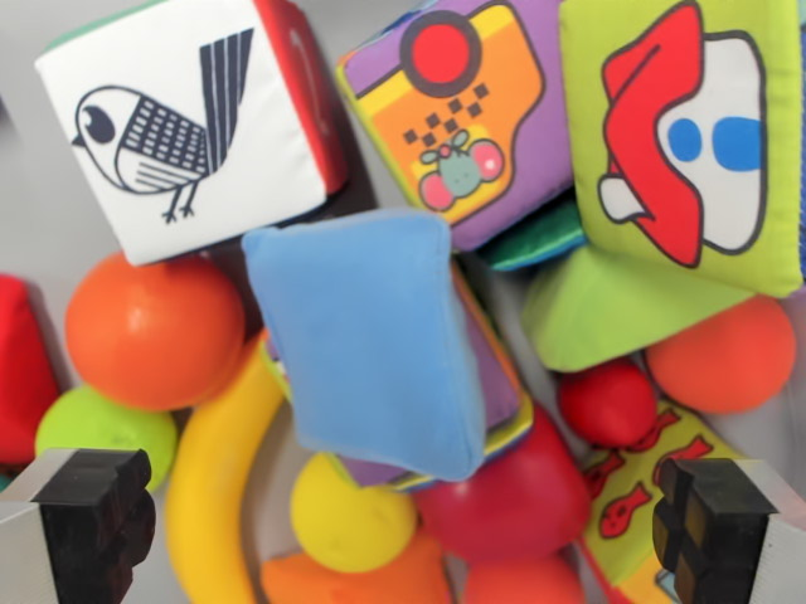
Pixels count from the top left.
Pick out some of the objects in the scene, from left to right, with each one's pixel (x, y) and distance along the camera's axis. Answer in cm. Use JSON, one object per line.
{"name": "green toy lime", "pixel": [82, 418], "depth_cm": 28.3}
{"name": "orange toy fruit", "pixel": [166, 335], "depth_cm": 25.5}
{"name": "white bird fabric cube", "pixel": [192, 125], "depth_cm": 21.9}
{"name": "yellow toy banana", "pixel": [221, 441], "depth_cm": 30.2}
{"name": "yellow toy lemon", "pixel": [344, 526], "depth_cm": 29.2}
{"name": "red toy apple", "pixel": [532, 500], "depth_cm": 27.4}
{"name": "small red ball", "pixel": [610, 404], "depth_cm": 29.2}
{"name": "fish print fabric cube", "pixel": [624, 485], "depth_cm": 29.8}
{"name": "orange toy fruit", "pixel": [736, 360], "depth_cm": 26.9}

